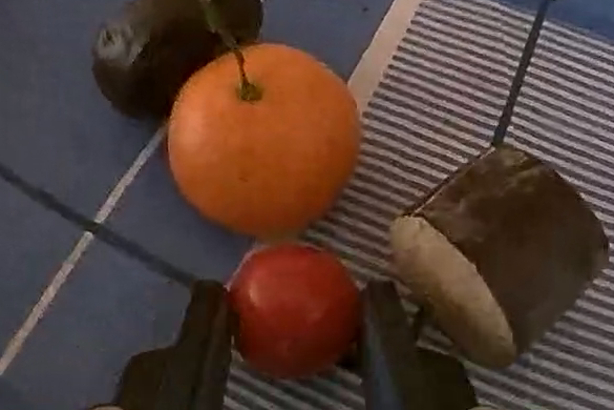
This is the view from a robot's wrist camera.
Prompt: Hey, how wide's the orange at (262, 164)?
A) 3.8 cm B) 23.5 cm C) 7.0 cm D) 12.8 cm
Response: A) 3.8 cm

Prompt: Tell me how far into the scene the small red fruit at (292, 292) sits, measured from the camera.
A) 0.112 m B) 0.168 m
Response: A) 0.112 m

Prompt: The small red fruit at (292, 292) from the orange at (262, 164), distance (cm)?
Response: 2.5 cm

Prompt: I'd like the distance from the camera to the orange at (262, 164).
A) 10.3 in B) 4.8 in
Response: B) 4.8 in

